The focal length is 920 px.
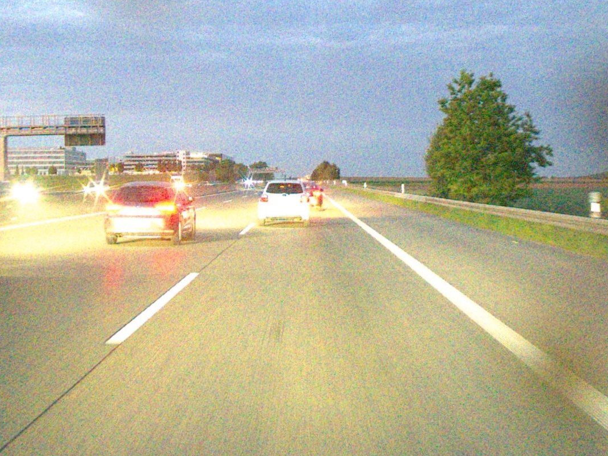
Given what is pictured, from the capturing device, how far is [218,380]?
286 inches

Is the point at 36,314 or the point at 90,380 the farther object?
the point at 36,314

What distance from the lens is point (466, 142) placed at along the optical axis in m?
53.6

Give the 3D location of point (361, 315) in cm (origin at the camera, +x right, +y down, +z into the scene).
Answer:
(67, 97, 1076)

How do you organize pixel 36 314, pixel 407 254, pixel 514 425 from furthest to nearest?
pixel 407 254 > pixel 36 314 > pixel 514 425

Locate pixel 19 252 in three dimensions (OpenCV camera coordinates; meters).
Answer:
(-5.97, 0.48, 19.36)

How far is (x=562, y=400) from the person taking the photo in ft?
21.4

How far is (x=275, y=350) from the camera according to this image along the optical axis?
844 cm

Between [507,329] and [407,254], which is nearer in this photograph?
[507,329]

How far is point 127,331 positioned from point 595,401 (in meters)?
4.82

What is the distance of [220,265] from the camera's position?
16.7 metres

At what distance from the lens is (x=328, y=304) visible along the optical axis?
11.5 meters

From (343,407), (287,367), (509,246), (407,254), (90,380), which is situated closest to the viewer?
(343,407)

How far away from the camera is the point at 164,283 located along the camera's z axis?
542 inches

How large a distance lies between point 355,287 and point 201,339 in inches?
191

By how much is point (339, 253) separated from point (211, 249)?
9.57 feet

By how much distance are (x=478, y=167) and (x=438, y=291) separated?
41.3 metres

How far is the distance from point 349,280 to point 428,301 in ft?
8.91

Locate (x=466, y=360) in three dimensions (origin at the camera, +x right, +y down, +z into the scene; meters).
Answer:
(1.41, 1.09, 7.97)

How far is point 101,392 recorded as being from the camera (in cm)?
682

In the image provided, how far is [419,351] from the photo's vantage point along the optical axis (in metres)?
8.35

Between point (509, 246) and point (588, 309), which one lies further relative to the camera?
point (509, 246)

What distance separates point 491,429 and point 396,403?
88 cm
